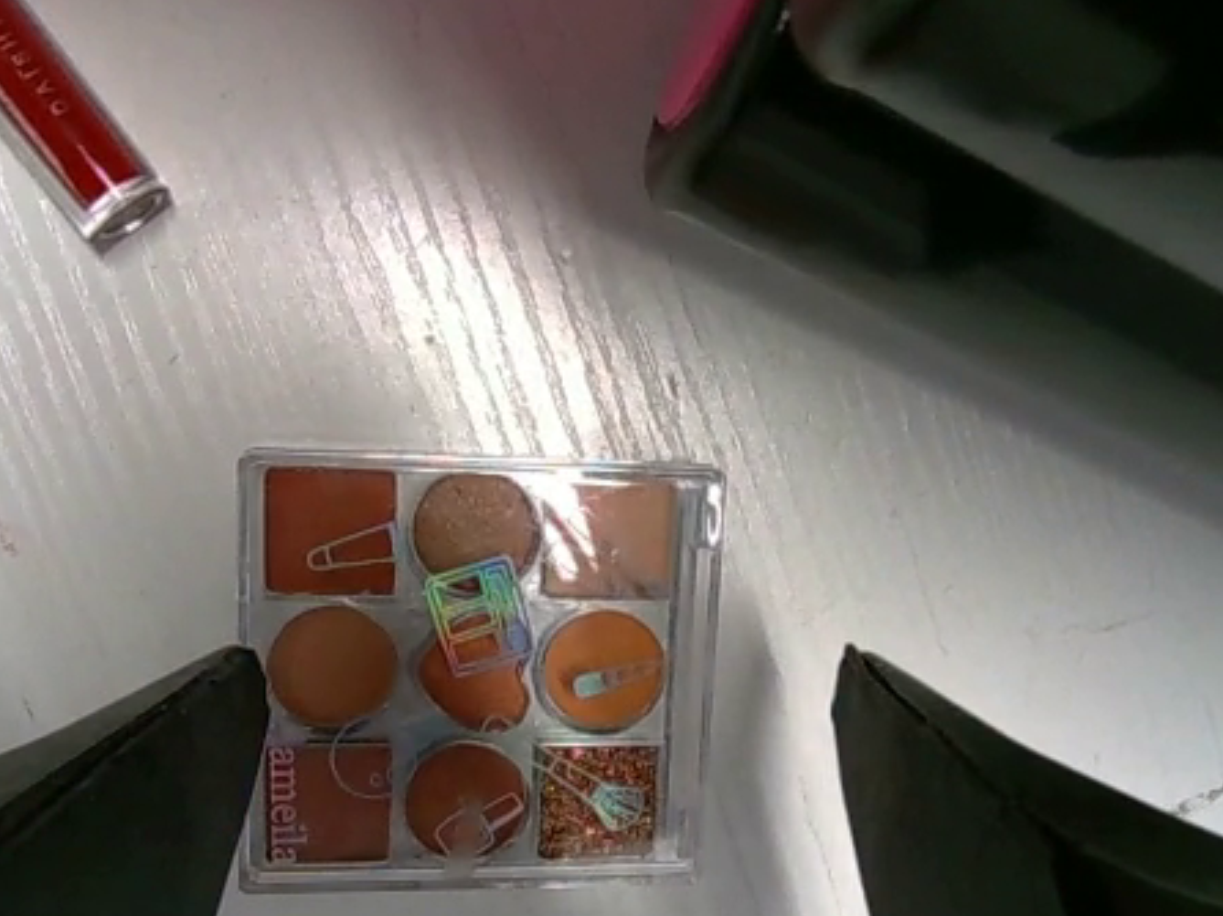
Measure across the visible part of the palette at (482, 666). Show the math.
Physical span ≈ 6.8 cm
Opposite edges: (482, 459), (482, 884)
Span in pixels = 884 - 459 = 425 px
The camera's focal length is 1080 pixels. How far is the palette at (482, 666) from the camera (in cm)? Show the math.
Depth = focal length · physical span / span in pixels = 1080 · 6.8 / 425 = 17.3 cm
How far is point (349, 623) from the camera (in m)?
0.16
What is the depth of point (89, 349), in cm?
15.2
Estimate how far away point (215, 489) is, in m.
0.16
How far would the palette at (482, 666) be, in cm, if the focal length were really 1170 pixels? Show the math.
Depth = focal length · physical span / span in pixels = 1170 · 6.8 / 425 = 18.7 cm
